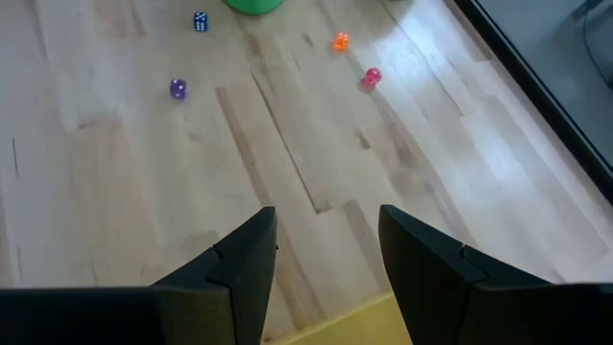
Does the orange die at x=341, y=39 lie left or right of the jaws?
right
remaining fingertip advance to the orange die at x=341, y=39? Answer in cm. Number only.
30.6
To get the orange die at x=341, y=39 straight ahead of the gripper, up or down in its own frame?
up
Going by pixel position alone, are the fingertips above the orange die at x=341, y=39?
no
